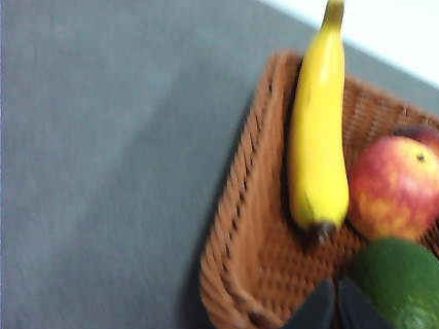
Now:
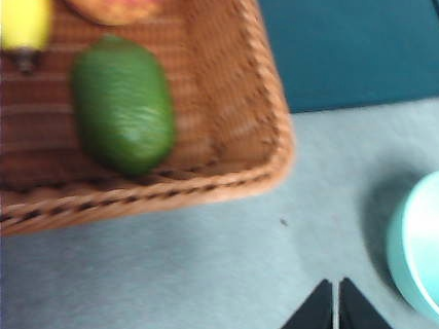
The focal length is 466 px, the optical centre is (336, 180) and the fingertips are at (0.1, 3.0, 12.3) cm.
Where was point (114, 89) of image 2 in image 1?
[410, 271]
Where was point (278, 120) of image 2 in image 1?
out of view
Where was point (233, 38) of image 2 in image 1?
out of view
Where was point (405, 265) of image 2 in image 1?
out of view
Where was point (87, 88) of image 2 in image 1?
[382, 264]
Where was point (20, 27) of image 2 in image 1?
[330, 203]
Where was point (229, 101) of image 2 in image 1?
out of view
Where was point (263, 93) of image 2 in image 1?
out of view
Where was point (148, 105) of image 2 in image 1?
[436, 304]
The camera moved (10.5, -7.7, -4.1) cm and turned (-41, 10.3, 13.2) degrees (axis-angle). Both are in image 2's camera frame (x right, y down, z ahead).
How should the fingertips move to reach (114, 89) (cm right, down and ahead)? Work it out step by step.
In image 1: (410, 271)
Lens distortion: small
Corrected for the turn = (410, 271) rotated by (41, -10.3, -13.2) degrees = (305, -97)
Disparity in x = 305 - 114 = 191 px
Pixels from centre = 305 - 336 = -31 px
Depth = (focal length * move right - pixels from centre * move ahead) / disparity = (466 * 10.5 - (-31) * (-4.1)) / 191 = (4893 - 127.1) / 191 = 4765.9 / 191 = 25.0 cm
Right of the camera = (x - centre x) * depth / focal length = (114 - 336) * 25.0 / 466 = -11.9 cm
Down from the camera = (y - centre y) * depth / focal length = (89 - 180) * 25.0 / 466 = -4.9 cm
From the fingertips = (right, down, depth) - fingertips = (-11.9, -4.9, 25.0) - (0.1, 3.0, 12.3) = (-12.0, -7.9, 12.7) cm
Would the fingertips close on that exact spot? no
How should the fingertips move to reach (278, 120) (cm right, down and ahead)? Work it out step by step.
In image 1: out of view, so can't triangulate
Depth ≈ 29.2 cm
Right of the camera = (x - centre x) * depth / focal length = (278 - 336) * 29.2 / 466 = -3.6 cm
Down from the camera = (y - centre y) * depth / focal length = (120 - 180) * 29.2 / 466 = -3.8 cm
From the fingertips = (right, down, depth) - fingertips = (-3.6, -3.8, 29.2) - (0.1, 3.0, 12.3) = (-3.7, -6.8, 16.9) cm
Would the fingertips close on that exact spot? no
